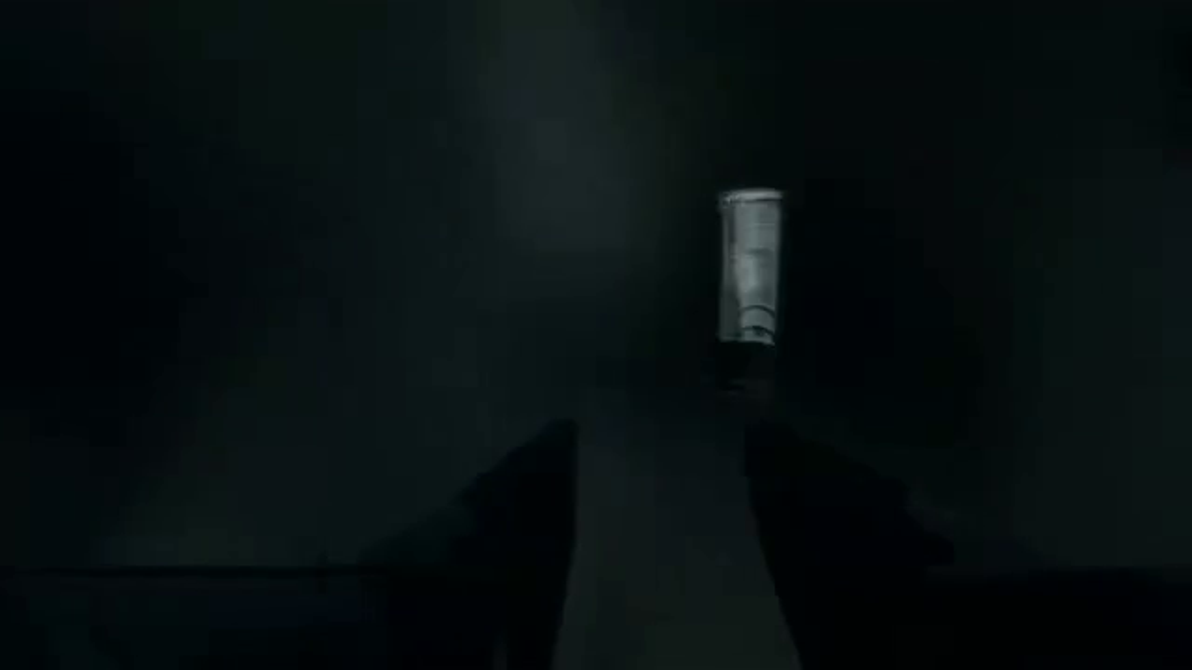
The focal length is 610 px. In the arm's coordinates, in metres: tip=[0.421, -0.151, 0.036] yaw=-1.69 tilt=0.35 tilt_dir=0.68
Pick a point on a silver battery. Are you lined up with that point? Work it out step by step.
Silver battery: at (749, 267)
Spot straight below the gripper: (682, 400)
Error right in the image ≈ 0.014 m
Error up in the image ≈ 0.031 m
Image right, in the arm's axes = (cos(yaw), sin(yaw)) = (cos(-1.69), sin(-1.69)) = (-0.119, -0.993)
Image up, in the arm's axes = (-sin(yaw), cos(yaw)) = (0.993, -0.119)
Move = error right · image right + error up · image up = 0.014 · (-0.119, -0.993) + 0.031 · (0.993, -0.119) = (0.029, -0.018) m
Target = tip + move = (0.421, -0.151) + (0.029, -0.018) = (0.450, -0.169) m
Length of the move = √(0.029² + (-0.018)²) = 0.034 m
Lined up (within 0.02 m)? 0.034 ≥ 0.02, so no
